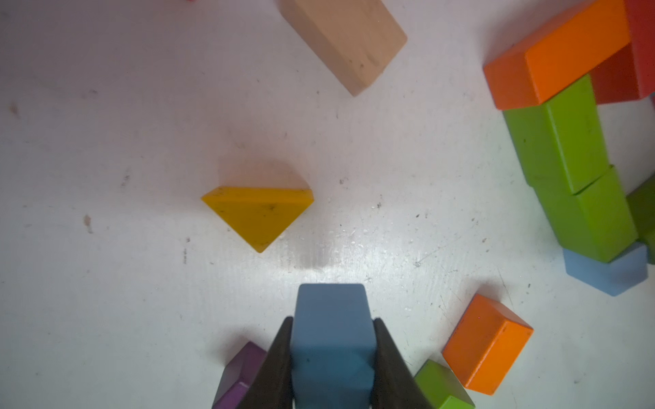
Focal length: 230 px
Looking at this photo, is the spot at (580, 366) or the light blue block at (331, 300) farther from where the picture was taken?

the spot at (580, 366)

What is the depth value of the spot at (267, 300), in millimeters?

approximately 162 millimeters

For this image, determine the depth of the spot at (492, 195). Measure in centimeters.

approximately 16.6 centimeters

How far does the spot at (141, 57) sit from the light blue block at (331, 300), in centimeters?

approximately 15.2 centimeters

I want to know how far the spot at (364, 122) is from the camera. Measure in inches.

approximately 5.6 inches

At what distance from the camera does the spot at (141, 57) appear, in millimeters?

approximately 122 millimeters

